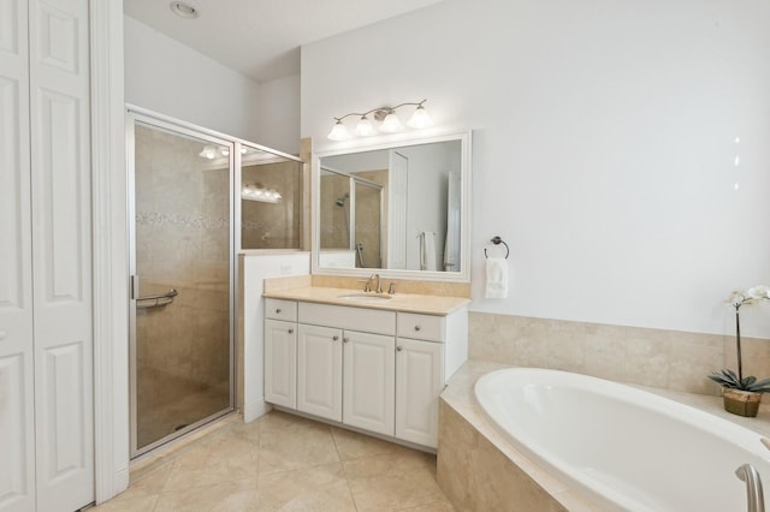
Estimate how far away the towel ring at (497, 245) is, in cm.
222.5
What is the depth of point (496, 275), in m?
2.162
